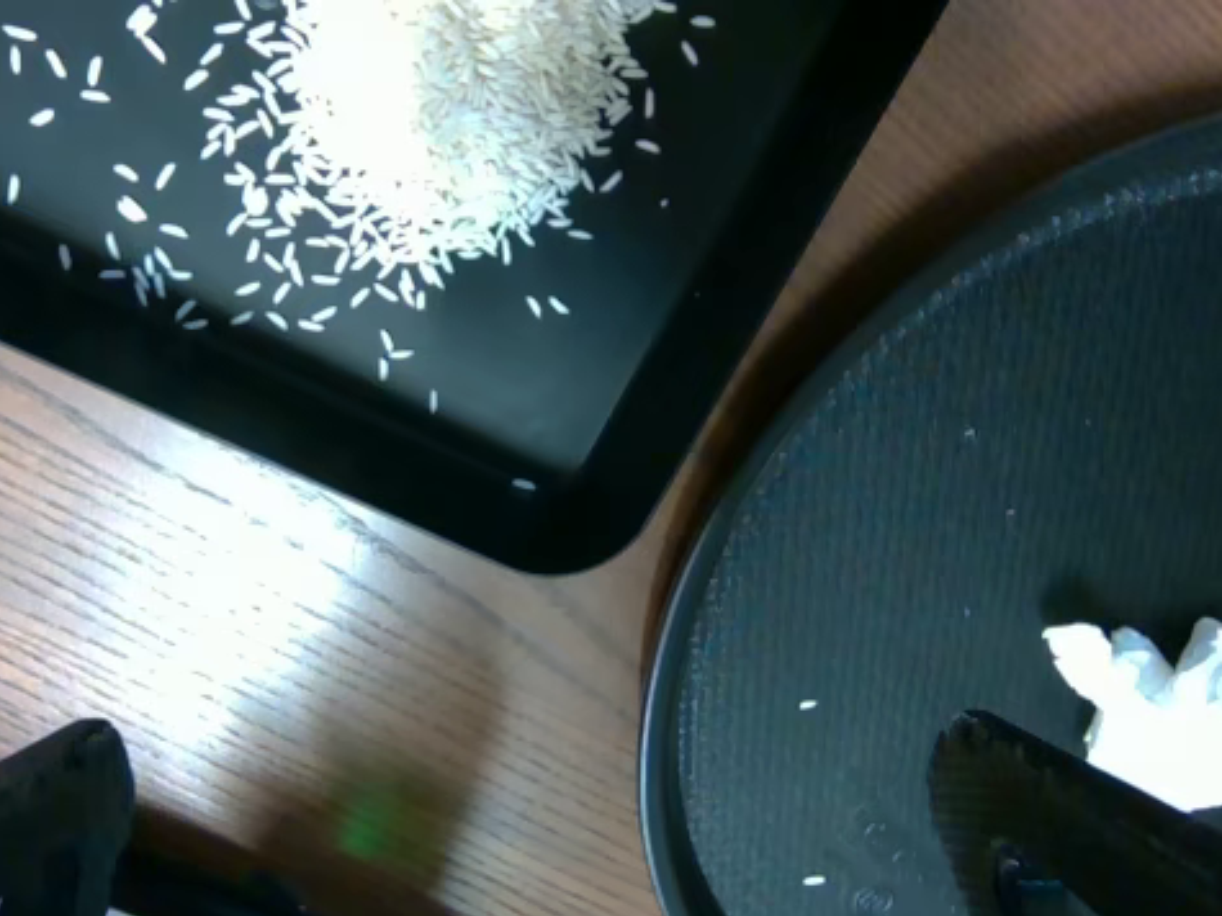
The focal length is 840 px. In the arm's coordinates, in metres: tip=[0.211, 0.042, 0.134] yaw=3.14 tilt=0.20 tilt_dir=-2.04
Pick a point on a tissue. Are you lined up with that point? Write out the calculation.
Tissue: pixel (1182, 737)
Going straight down, the gripper lands at: (483, 442)
Error right in the picture: about 0.211 m
Error up in the picture: about -0.090 m
Picture right, in the arm's axes = (cos(yaw), sin(yaw)) = (cos(3.14), sin(3.14)) = (-1.000, 0.002)
Picture up, in the arm's axes = (-sin(yaw), cos(yaw)) = (-0.002, -1.000)
Move = error right * picture right + error up * picture up = 0.211 * (-1.000, 0.002) + (-0.090) * (-0.002, -1.000) = (-0.211, 0.090) m
Target = tip + move = (0.211, 0.042) + (-0.211, 0.090) = (0.000, 0.132) m
Length of the move = sqrt((-0.211)^2 + 0.090^2) = 0.229 m
Lined up (within 0.02 m)? 0.229 >= 0.02, so no
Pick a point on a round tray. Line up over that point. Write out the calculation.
Round tray: pixel (1056, 459)
Going straight down, the gripper lands at: (483, 442)
Error right in the picture: about 0.170 m
Error up in the picture: about -0.007 m
Picture right, in the arm's axes = (cos(yaw), sin(yaw)) = (cos(3.14), sin(3.14)) = (-1.000, 0.002)
Picture up, in the arm's axes = (-sin(yaw), cos(yaw)) = (-0.002, -1.000)
Move = error right * picture right + error up * picture up = 0.170 * (-1.000, 0.002) + (-0.007) * (-0.002, -1.000) = (-0.170, 0.007) m
Target = tip + move = (0.211, 0.042) + (-0.170, 0.007) = (0.041, 0.049) m
Length of the move = sqrt((-0.170)^2 + 0.007^2) = 0.170 m
Lined up to begin with (within 0.02 m)? 0.170 >= 0.02, so no
